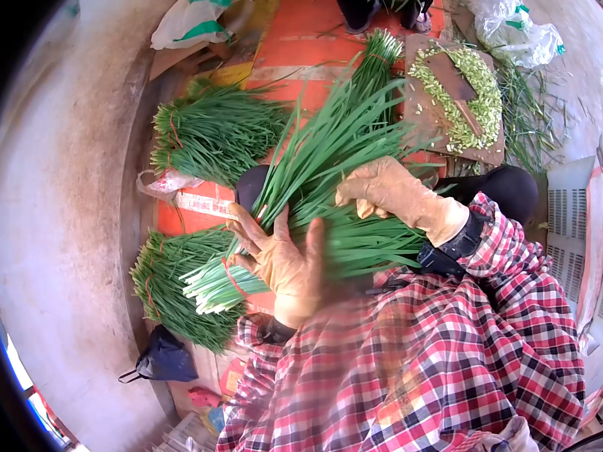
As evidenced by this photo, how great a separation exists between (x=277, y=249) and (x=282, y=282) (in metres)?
0.04

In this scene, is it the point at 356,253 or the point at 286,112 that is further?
the point at 286,112

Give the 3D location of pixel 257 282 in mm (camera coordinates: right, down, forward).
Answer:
(-72, 89, 357)

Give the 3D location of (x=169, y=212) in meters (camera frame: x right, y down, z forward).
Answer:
(-0.586, -0.056, 0.899)

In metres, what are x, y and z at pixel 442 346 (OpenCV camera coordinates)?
(0.103, 0.093, 0.134)

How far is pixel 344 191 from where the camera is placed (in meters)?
0.28

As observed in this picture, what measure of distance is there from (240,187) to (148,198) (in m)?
0.86

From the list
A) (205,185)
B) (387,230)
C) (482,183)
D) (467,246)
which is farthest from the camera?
(205,185)

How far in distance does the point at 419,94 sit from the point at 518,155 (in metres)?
0.51

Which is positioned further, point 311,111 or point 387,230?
point 311,111

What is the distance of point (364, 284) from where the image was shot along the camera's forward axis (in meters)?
0.33

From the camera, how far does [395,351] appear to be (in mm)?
190

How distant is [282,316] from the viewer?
29.9cm

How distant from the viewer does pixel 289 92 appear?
72.9 centimetres

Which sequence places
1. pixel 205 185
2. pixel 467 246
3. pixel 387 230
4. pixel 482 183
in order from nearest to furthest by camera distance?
pixel 467 246 → pixel 387 230 → pixel 482 183 → pixel 205 185

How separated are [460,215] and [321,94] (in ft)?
2.22

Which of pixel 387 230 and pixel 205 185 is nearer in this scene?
pixel 387 230

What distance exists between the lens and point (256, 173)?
38.0 cm

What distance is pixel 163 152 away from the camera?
2.648 ft

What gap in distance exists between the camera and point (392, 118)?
65.1 cm

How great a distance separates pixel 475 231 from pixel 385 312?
14.5 centimetres

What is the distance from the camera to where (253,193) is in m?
0.38

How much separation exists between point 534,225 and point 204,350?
1.63 metres
